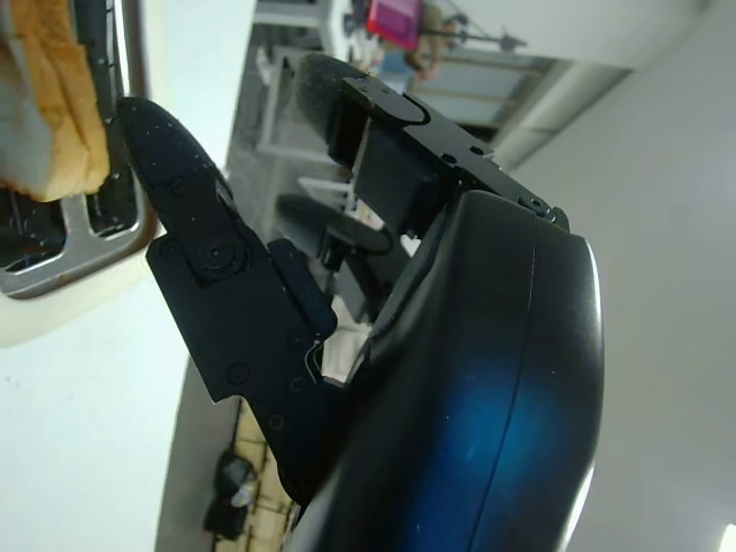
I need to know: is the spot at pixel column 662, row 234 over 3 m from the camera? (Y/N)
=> N
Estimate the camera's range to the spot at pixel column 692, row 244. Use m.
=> 2.03 m
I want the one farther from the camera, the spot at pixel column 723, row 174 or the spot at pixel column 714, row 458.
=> the spot at pixel column 723, row 174
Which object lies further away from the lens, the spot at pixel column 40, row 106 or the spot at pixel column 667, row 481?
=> the spot at pixel column 667, row 481
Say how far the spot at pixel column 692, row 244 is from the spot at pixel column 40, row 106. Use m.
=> 2.84 m
